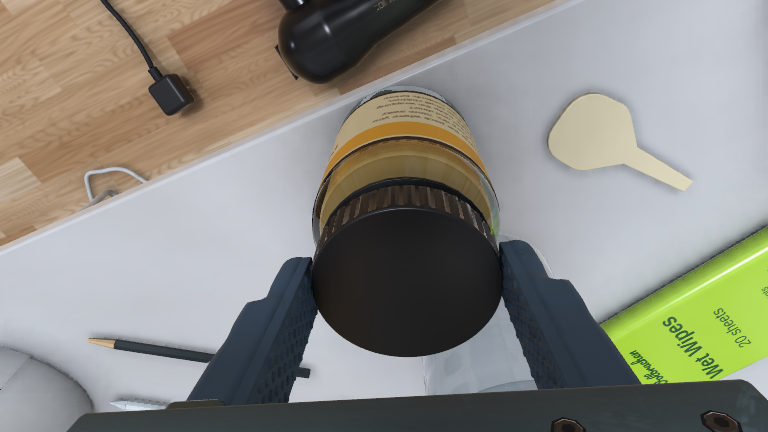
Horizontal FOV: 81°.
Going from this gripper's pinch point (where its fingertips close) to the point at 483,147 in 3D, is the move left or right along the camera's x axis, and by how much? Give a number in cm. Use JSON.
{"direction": "right", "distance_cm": 5.0}

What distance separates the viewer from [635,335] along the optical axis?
311 mm

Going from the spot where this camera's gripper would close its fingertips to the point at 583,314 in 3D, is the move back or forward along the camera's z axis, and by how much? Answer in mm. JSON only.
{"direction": "back", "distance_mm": 52}

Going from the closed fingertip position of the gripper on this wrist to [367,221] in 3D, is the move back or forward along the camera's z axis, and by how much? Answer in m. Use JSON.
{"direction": "back", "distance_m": 0.022}

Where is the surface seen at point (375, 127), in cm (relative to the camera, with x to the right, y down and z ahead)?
(-0.4, -3.7, 18.7)

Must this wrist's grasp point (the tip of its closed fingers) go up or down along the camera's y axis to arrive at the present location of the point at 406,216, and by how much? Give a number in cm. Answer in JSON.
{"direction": "up", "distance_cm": 2.1}

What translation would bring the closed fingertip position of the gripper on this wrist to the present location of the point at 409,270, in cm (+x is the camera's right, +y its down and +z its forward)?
(0.0, -0.3, -1.3)

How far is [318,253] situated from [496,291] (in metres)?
0.06

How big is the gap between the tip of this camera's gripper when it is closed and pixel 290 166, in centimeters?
13.7

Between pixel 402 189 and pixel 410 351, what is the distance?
63mm

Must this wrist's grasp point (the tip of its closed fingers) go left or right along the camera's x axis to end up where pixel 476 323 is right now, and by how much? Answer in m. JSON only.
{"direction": "right", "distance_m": 0.025}

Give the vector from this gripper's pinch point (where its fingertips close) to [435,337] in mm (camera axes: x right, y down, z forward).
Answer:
(11, 24, 2)

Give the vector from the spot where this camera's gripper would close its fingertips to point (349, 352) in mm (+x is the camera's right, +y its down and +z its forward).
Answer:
(-35, 86, 189)

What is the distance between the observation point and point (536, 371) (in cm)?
11.4

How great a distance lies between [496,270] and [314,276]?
61 millimetres

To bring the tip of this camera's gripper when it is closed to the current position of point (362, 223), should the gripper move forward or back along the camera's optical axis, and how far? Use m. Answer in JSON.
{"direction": "back", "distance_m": 0.022}

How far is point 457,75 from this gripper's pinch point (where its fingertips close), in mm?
129

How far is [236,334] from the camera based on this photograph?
119 millimetres

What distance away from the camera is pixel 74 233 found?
300 millimetres

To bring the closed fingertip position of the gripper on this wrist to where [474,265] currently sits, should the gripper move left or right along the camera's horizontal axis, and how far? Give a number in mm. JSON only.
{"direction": "right", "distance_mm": 22}
